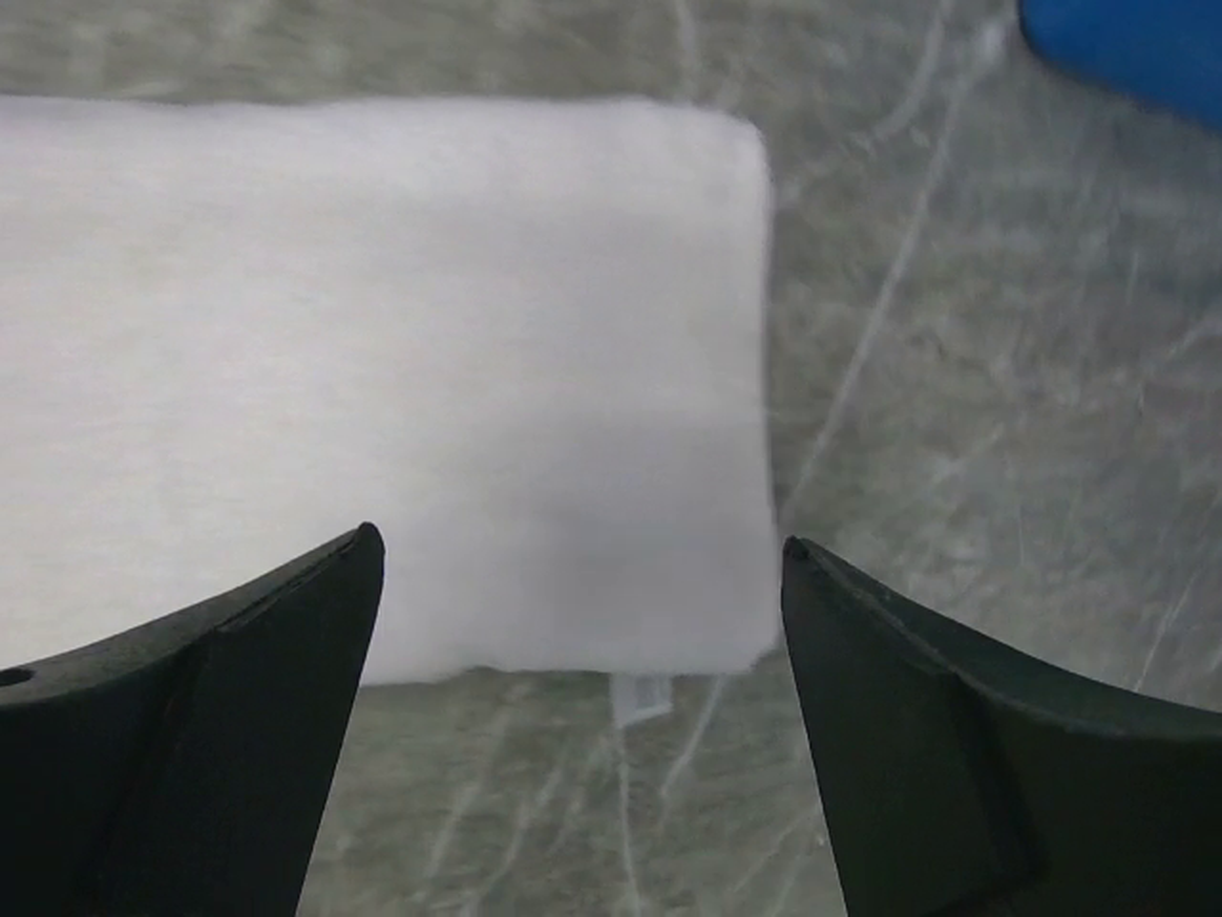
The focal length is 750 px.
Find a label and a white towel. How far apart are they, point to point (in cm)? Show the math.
Label: at (638, 696), depth ≈ 30.8 cm
White towel: at (464, 325), depth ≈ 25.4 cm
Offset across the image ≈ 15.5 cm
Depth offset = 30.8 − 25.4 = 5.4 cm
Total distance = √(offset across the image² + depth offset²) = √(15.5² + 5.4²) = 16.4 cm
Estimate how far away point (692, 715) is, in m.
0.316
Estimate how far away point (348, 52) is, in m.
0.253
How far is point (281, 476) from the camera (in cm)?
24.7
